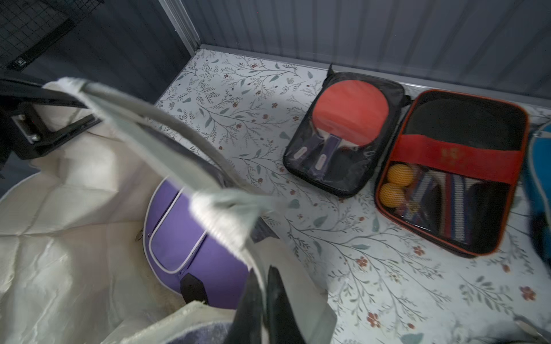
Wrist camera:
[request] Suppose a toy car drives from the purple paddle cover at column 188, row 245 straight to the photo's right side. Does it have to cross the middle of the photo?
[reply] yes
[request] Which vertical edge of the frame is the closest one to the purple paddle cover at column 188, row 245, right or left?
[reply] left
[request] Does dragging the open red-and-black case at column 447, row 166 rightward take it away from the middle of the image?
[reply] yes
